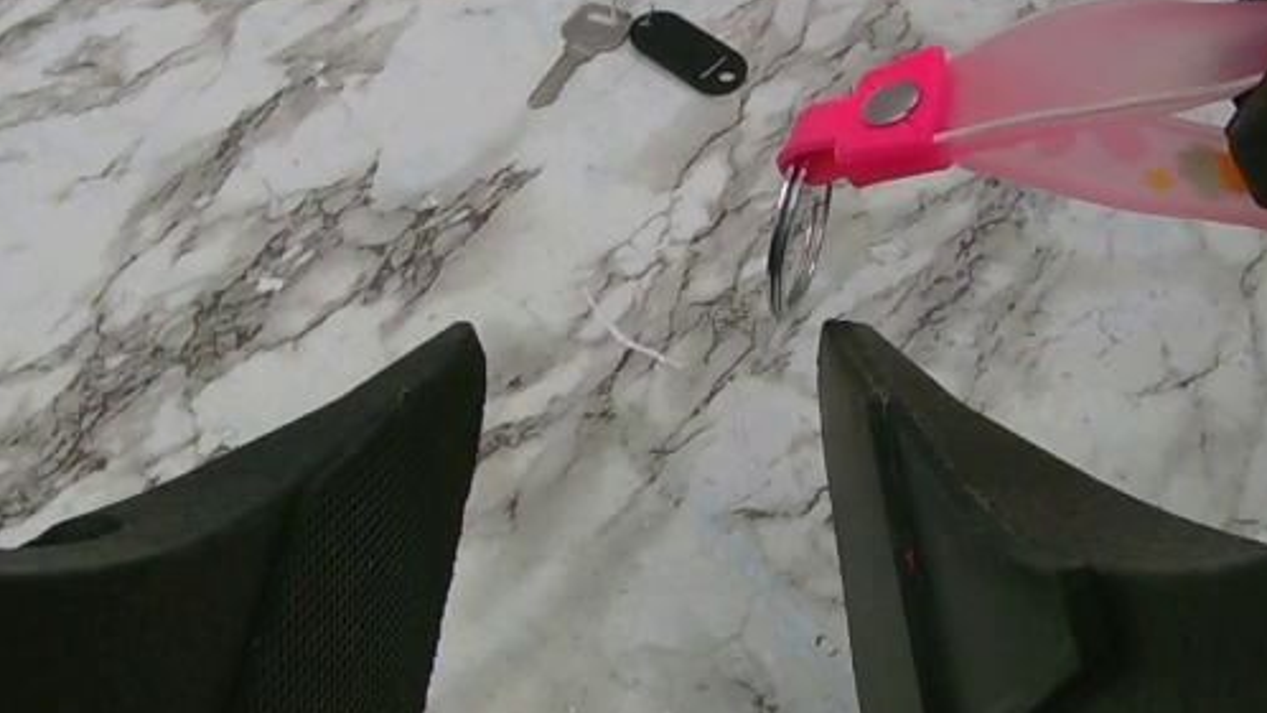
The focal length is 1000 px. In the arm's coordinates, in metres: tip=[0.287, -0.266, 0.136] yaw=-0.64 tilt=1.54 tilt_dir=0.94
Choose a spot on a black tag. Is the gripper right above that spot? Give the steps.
Black tag: pixel (708, 67)
Going straight down, the gripper lands at: (709, 601)
Error right in the image ≈ 0.003 m
Error up in the image ≈ 0.179 m
Image right, in the arm's axes = (cos(yaw), sin(yaw)) = (cos(-0.64), sin(-0.64)) = (0.802, -0.597)
Image up, in the arm's axes = (-sin(yaw), cos(yaw)) = (0.597, 0.802)
Move = error right × image right + error up × image up = 0.003 × (0.802, -0.597) + 0.179 × (0.597, 0.802) = (0.109, 0.142) m
New position = tip + move = (0.287, -0.266) + (0.109, 0.142) = (0.396, -0.124) m
Distance to move = √(0.109² + 0.142²) = 0.179 m
Lined up (within 0.02 m)? 0.179 ≥ 0.02, so no
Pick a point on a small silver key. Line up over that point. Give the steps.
Small silver key: pixel (596, 29)
Going straight down, the gripper lands at: (709, 601)
Error right in the image ≈ -0.039 m
Error up in the image ≈ 0.203 m
Image right, in the arm's axes = (cos(yaw), sin(yaw)) = (cos(-0.64), sin(-0.64)) = (0.802, -0.597)
Image up, in the arm's axes = (-sin(yaw), cos(yaw)) = (0.597, 0.802)
Move = error right × image right + error up × image up = -0.039 × (0.802, -0.597) + 0.203 × (0.597, 0.802) = (0.090, 0.186) m
New position = tip + move = (0.287, -0.266) + (0.090, 0.186) = (0.377, -0.080) m
Distance to move = √(0.090² + 0.186²) = 0.207 m
Already lined up (within 0.02 m)? 0.207 ≥ 0.02, so no
